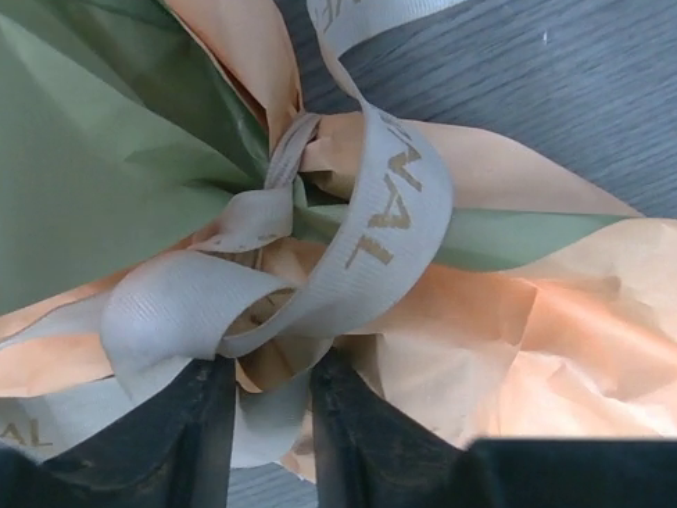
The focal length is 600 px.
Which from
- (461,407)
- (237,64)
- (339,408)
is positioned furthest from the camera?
(461,407)

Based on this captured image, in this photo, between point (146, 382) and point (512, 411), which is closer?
point (146, 382)

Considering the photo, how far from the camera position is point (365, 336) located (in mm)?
136

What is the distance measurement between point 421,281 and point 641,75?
0.272 feet

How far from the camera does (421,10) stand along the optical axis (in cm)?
16.1

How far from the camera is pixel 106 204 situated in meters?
0.138

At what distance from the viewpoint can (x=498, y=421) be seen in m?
0.159

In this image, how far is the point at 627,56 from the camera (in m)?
0.167

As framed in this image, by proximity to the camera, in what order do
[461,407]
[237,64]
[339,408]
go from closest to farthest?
[339,408] < [237,64] < [461,407]

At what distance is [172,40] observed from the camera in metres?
0.150

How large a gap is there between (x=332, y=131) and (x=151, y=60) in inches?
1.98

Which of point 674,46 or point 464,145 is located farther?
point 674,46

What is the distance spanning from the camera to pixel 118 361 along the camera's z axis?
12.5 centimetres

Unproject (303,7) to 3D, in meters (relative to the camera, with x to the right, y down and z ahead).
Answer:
(-0.010, -0.064, 0.159)

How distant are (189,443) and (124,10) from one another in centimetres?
11.3

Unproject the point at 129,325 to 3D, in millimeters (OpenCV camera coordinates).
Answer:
(-43, 15, 118)

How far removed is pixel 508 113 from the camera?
168 mm

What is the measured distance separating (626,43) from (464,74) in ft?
0.139

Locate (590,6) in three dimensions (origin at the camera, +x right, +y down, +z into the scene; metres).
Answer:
(0.064, -0.063, 0.164)

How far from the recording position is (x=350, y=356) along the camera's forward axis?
0.449ft

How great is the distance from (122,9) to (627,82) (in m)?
0.132

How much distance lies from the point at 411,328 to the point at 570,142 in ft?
0.238

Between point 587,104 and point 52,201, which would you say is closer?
point 52,201
